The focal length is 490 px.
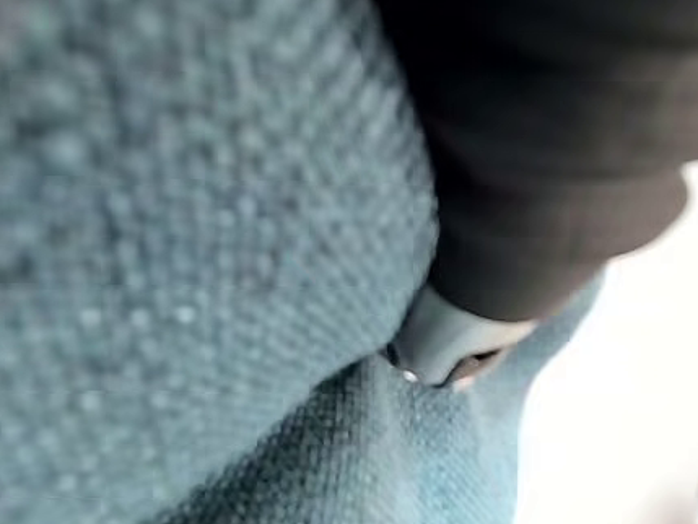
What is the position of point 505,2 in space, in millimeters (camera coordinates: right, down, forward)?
(17, -28, 55)

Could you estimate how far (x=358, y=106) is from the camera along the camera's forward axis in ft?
0.19

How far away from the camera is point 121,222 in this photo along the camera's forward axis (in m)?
0.05

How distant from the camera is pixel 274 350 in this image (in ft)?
0.22

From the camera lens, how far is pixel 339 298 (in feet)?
0.23

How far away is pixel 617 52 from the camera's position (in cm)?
5.4

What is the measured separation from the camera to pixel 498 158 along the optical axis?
0.206 ft

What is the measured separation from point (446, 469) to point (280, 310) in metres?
0.06

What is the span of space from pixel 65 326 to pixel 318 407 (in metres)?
0.04

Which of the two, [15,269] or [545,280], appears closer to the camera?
[15,269]

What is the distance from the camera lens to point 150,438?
2.35 inches

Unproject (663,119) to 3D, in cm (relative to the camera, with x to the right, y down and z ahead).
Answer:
(3.5, -1.6, 5.9)

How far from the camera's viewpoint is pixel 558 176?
0.06 meters

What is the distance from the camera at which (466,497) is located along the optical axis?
9.9cm

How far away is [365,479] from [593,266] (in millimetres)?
47

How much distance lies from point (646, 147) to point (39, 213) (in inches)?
2.65

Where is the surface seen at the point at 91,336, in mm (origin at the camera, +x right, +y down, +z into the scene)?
(-28, 8, 52)

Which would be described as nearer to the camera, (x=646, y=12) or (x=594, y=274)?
(x=646, y=12)

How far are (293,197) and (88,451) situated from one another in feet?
0.12

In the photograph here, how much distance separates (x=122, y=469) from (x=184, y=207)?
0.110 feet

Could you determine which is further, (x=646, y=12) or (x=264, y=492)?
(x=264, y=492)
